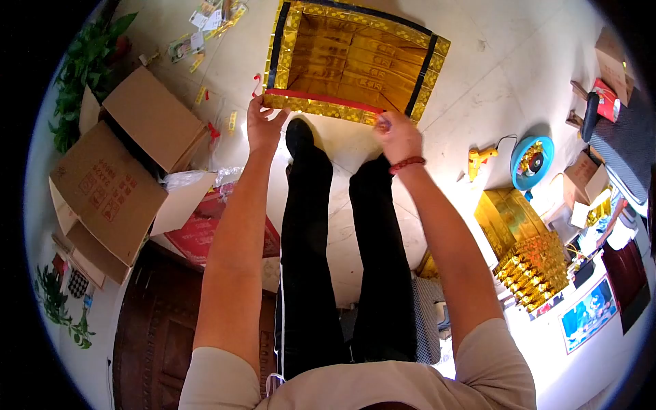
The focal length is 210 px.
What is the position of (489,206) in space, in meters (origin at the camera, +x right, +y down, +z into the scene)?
(0.793, -0.017, 0.955)

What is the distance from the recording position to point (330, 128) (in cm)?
73.8

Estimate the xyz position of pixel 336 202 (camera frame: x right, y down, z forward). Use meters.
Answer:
(-0.040, -0.037, 0.984)

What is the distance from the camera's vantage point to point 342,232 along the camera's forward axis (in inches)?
43.53

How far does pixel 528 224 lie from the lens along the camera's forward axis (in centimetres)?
76.9

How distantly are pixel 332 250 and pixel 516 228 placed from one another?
3.445ft

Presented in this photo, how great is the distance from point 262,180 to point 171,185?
1.432 ft

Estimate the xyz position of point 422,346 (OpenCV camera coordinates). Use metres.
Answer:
(0.221, 0.387, 0.471)

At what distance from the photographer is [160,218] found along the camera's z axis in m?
0.548

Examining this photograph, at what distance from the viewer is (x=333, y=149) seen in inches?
30.81

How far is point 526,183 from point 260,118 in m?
1.315

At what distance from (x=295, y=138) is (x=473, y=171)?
828mm

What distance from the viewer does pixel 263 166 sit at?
12.88 inches

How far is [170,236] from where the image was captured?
1100 millimetres

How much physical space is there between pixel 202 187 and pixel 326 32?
0.659 metres

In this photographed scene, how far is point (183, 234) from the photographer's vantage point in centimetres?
108.8

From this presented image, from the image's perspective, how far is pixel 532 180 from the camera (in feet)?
2.787
